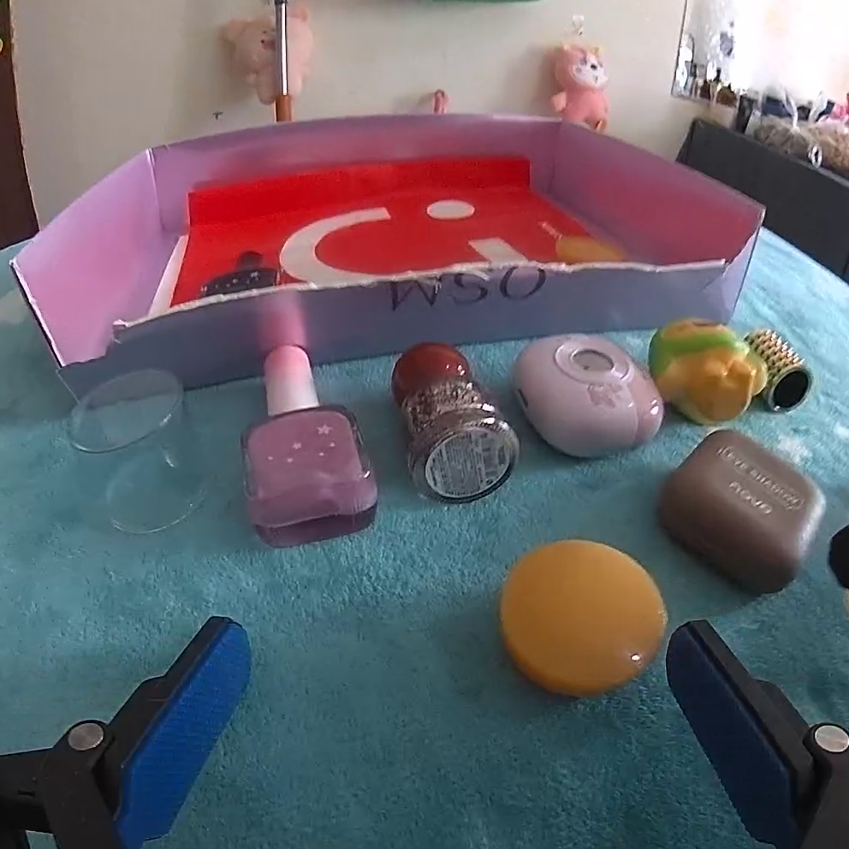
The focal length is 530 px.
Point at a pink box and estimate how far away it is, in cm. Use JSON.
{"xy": [91, 275], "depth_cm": 18.5}
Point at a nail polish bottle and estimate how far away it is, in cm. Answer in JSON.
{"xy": [310, 480], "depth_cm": 13.1}
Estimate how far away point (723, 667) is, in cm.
8.4
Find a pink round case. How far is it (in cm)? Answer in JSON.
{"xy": [585, 394], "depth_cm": 15.4}
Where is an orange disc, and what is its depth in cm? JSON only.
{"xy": [580, 611], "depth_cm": 10.8}
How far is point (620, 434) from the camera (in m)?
0.154
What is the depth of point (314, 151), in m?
0.304
